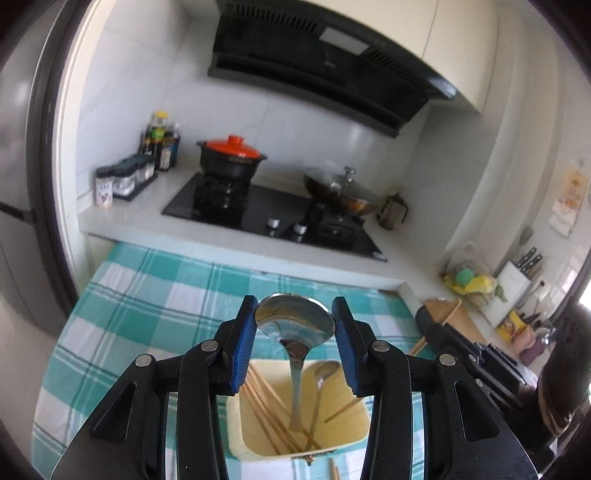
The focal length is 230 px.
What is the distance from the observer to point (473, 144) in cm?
64.2

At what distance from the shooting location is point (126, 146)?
1.902 ft

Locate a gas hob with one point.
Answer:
(266, 214)

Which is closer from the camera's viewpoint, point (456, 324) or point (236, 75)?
point (456, 324)

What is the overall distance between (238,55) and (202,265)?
0.74 metres

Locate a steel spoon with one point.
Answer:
(293,325)

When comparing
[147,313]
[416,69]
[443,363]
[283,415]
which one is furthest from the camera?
[416,69]

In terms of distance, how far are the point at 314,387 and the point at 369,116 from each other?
38.40 inches

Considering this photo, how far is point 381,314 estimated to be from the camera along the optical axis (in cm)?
58.7

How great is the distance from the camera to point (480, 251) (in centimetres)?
72.2

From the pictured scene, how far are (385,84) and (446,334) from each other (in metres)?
0.92

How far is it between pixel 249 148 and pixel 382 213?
0.73 m

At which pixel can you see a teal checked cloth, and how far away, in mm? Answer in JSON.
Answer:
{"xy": [147, 295], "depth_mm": 391}

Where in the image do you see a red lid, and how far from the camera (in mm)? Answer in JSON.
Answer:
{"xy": [232, 147], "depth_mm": 646}

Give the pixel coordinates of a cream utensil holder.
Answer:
[236, 424]

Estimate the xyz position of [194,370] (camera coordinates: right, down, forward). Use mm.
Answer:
(-33, 42, 62)

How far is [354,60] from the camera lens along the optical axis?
60.7 centimetres

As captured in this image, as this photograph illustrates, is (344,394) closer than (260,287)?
Yes

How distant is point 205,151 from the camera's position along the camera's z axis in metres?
0.64

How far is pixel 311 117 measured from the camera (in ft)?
2.94

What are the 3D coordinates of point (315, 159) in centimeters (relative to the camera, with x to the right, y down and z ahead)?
(10.2, -39.6, 100.3)

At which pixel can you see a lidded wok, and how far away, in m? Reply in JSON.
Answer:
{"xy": [341, 190], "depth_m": 0.697}

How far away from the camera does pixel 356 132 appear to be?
0.95 metres
